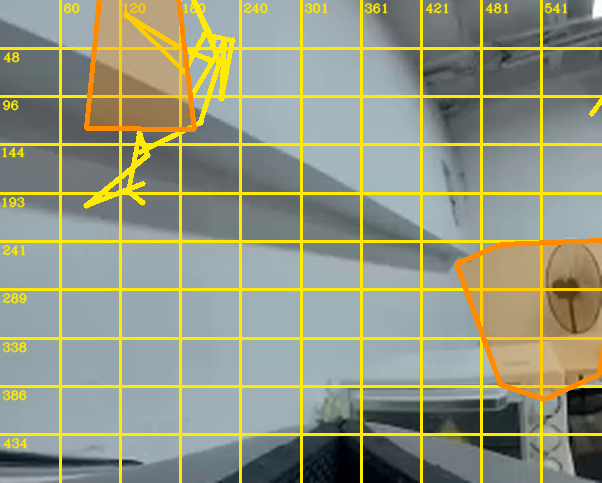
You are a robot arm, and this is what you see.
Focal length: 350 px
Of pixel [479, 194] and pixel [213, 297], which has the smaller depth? Pixel [213, 297].
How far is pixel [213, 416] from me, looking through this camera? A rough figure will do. 61 cm.
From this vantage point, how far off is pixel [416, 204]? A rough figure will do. 158 cm.
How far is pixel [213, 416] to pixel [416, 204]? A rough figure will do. 130 cm.
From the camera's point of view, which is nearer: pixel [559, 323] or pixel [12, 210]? Pixel [12, 210].
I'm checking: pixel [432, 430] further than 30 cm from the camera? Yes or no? Yes.
